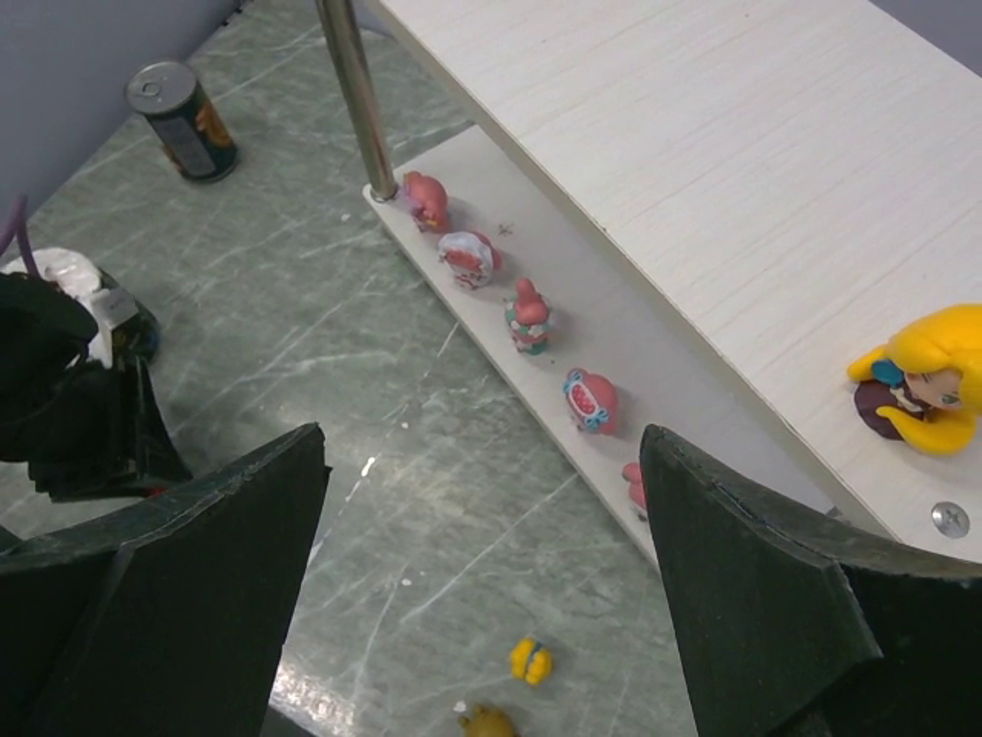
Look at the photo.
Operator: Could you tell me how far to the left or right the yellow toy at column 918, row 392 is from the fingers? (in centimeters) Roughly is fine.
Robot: Maybe 14 centimeters to the right.
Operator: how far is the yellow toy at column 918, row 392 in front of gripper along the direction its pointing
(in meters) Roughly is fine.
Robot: Around 0.03 meters forward.
